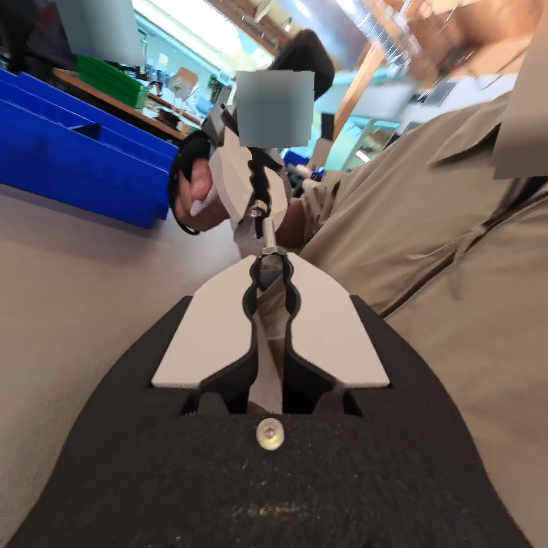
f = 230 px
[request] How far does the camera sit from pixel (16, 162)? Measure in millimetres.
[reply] 283 millimetres
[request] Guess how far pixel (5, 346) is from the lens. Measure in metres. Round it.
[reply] 0.16 metres
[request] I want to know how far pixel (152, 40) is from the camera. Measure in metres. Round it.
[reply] 4.55 metres
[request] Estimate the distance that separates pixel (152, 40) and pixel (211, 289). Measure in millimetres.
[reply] 6858 millimetres
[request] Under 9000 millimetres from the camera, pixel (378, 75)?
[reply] yep
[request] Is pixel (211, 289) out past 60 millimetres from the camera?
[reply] yep
